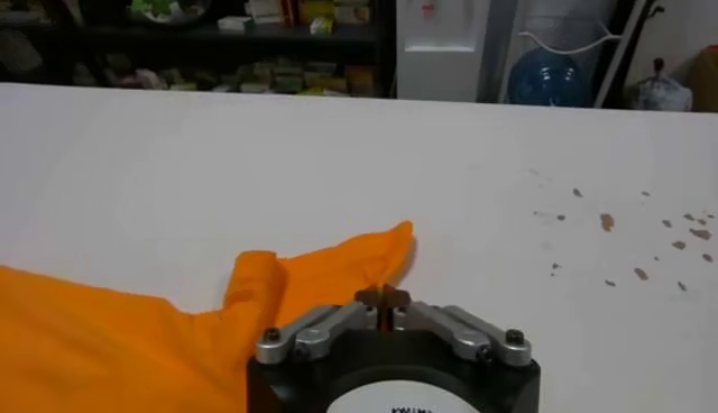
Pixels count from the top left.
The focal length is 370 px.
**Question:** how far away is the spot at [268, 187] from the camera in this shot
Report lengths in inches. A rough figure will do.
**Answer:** 12

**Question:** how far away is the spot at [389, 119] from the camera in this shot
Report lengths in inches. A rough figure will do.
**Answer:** 14

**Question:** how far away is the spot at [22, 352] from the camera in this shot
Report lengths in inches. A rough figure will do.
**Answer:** 8

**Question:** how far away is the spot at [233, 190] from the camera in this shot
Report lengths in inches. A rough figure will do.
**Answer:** 12

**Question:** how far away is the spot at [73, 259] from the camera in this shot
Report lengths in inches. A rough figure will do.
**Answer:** 10

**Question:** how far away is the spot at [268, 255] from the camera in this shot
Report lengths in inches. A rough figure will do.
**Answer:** 9

